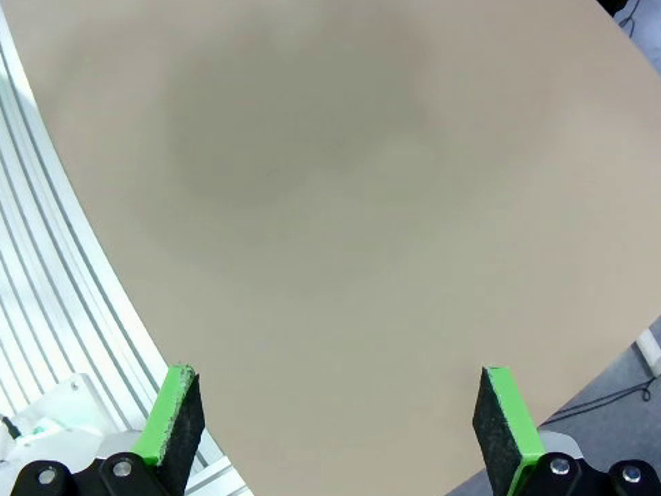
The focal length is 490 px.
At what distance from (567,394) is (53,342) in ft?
1.96

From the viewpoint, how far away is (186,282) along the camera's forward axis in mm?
426

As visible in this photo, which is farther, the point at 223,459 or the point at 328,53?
the point at 223,459

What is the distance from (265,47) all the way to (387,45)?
121 mm

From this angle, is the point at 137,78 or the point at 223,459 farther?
the point at 223,459

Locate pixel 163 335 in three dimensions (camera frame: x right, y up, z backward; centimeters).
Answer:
(-14.8, -7.8, -41.8)

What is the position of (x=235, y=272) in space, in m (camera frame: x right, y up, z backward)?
(-0.083, -0.021, -0.427)

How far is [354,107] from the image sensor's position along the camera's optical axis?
1.483ft

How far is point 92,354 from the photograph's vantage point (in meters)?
0.56

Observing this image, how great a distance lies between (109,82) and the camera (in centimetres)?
46.6

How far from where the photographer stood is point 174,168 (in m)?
0.45

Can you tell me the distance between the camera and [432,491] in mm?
388

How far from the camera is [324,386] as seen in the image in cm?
40.8

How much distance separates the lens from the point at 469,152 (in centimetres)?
44.2

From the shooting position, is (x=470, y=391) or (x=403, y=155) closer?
(x=470, y=391)

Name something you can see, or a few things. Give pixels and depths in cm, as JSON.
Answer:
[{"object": "table", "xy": [335, 160], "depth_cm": 44.3}]

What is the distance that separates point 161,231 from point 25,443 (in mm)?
334

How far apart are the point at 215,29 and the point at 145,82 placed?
0.299ft
